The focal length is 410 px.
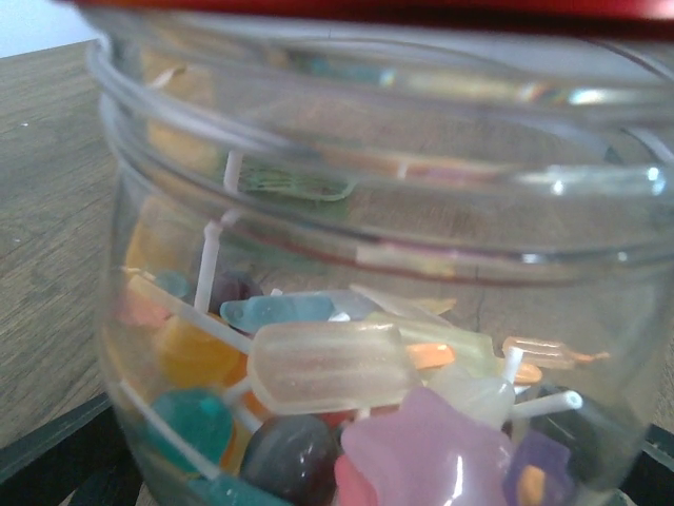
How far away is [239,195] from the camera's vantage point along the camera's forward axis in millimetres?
246

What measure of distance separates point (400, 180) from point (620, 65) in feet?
1.127

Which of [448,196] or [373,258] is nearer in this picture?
[373,258]

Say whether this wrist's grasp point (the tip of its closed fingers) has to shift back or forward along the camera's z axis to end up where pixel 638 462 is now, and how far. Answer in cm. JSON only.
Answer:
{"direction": "back", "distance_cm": 3.2}

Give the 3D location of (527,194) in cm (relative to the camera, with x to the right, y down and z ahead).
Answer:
(13.8, -4.6, 30.5)

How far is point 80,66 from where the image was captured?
0.433 meters

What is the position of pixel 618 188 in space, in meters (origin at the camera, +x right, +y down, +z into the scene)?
(0.221, -0.054, 0.325)

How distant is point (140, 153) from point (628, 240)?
331mm

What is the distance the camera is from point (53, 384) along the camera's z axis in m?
0.140

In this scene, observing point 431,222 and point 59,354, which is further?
point 431,222

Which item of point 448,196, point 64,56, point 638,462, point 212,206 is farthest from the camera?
point 64,56

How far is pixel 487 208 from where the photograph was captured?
29.0 centimetres

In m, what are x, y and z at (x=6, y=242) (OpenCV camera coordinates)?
(-0.161, -0.007, 0.196)

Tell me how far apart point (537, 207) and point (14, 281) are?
31.0cm

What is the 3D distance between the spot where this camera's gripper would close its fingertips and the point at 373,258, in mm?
132

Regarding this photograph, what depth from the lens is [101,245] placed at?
20.2 cm

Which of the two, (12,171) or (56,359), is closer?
(56,359)

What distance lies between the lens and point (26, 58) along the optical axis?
17.36 inches

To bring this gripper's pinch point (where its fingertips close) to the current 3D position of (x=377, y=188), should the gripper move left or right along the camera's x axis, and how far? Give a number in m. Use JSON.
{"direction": "right", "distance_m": 0.025}

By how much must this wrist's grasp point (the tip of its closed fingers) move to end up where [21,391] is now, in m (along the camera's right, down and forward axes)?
(-0.108, 0.010, 0.041)

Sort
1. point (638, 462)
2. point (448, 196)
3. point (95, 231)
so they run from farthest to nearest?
point (448, 196) → point (95, 231) → point (638, 462)

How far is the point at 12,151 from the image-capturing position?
270mm

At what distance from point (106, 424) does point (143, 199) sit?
18.5 centimetres

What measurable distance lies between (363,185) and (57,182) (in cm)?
19.1

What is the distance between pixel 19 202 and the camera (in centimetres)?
22.4

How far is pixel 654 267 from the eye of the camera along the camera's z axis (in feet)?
0.818

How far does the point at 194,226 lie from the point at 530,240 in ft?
0.668
